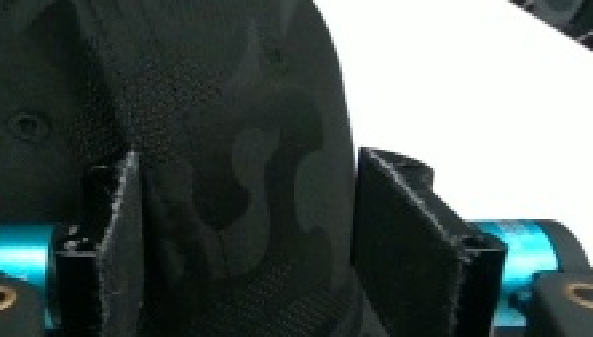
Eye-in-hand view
further back: the surface at 420,86 or the surface at 508,180 - The surface at 420,86
farther from lens, the surface at 73,311 or the surface at 562,167 - The surface at 562,167
nearer of the surface at 583,234 and the surface at 407,231 - The surface at 407,231
camera range to the surface at 487,290 - 0.08m
